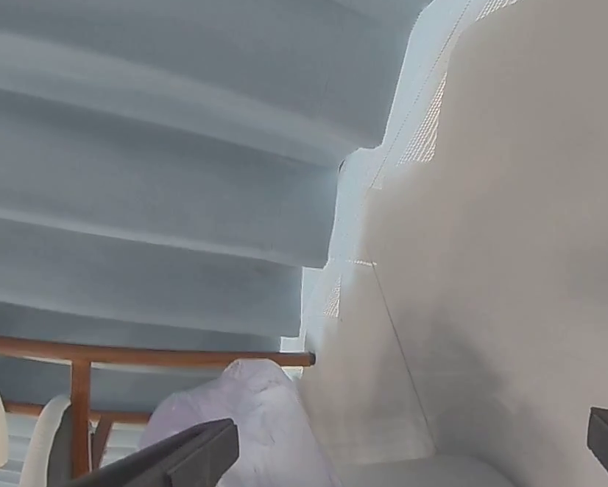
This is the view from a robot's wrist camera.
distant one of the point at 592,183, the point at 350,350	The point at 350,350.
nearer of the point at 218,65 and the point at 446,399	The point at 446,399.
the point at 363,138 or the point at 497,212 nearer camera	The point at 497,212.
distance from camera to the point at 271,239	0.579 metres.
